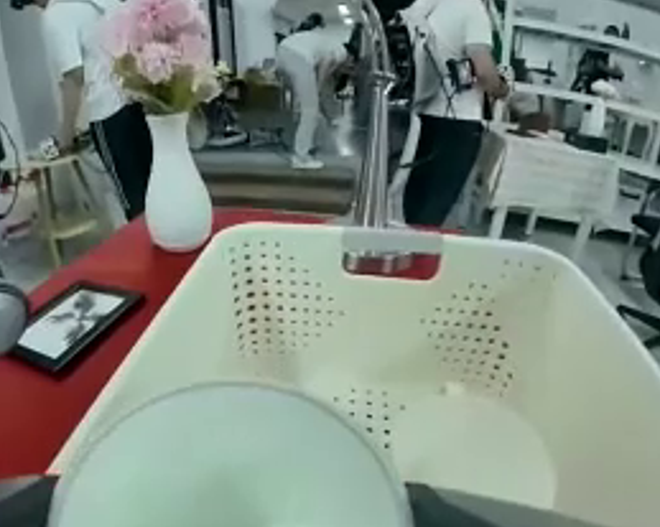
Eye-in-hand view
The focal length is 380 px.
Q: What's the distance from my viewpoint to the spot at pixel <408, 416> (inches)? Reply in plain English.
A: Roughly 7.7 in.
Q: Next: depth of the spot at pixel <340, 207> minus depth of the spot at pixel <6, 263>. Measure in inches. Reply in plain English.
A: Roughly 45.0 in farther from the camera.
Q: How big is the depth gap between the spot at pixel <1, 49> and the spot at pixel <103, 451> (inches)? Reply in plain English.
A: About 72.0 in.
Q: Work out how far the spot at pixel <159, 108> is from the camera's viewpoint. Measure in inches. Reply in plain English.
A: Estimated at 17.1 in.
